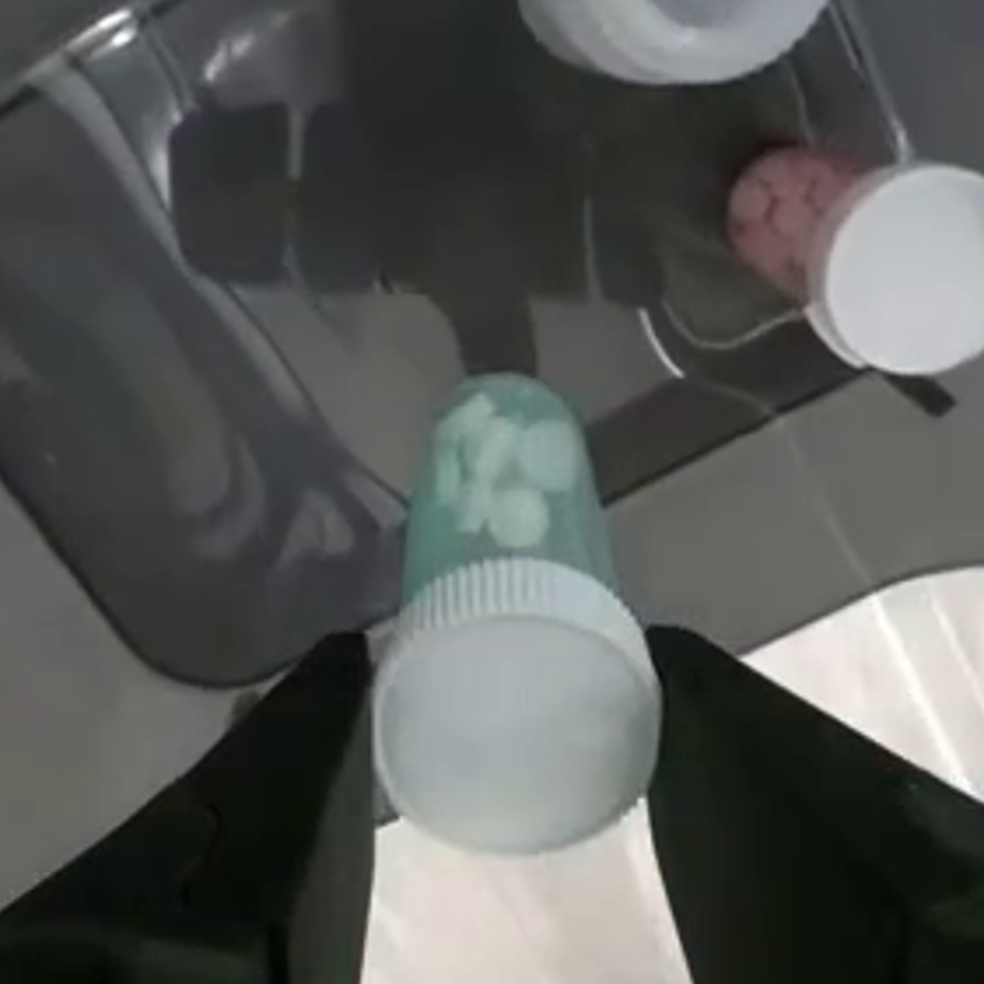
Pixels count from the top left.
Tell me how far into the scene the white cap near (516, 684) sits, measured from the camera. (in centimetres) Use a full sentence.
The camera is separated from the white cap near (516, 684) by 9.3 centimetres.
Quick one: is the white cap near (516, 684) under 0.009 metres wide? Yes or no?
no
